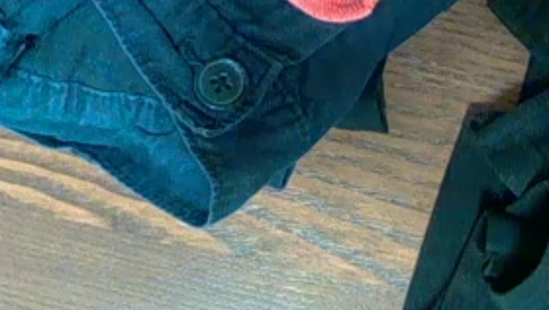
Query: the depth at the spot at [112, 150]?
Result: 23.6 cm
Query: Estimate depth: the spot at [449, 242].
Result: 28.5 cm
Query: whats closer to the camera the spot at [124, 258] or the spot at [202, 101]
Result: The spot at [202, 101]
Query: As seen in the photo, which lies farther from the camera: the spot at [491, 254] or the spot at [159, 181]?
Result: The spot at [491, 254]
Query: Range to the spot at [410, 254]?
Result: 28.6 cm
